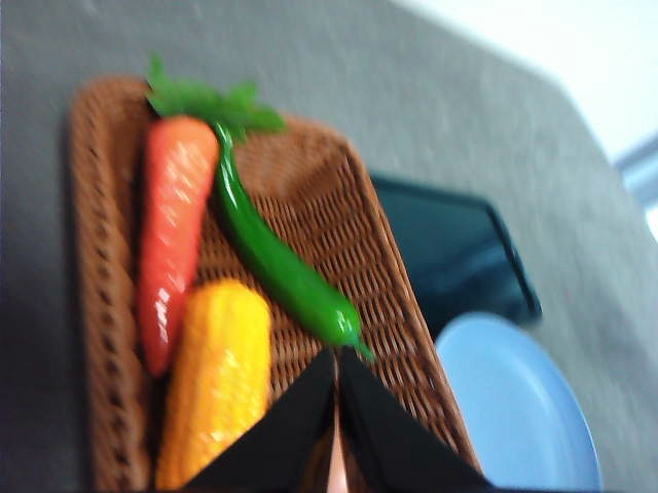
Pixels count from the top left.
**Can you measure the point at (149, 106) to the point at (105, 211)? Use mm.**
Around 82 mm, point to point.

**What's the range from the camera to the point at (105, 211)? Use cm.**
Looks like 21.8 cm.

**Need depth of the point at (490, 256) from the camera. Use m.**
0.520 m from the camera.

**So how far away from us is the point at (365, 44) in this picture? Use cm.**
The camera is 61.0 cm from the point at (365, 44).

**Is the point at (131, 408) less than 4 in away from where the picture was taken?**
No.

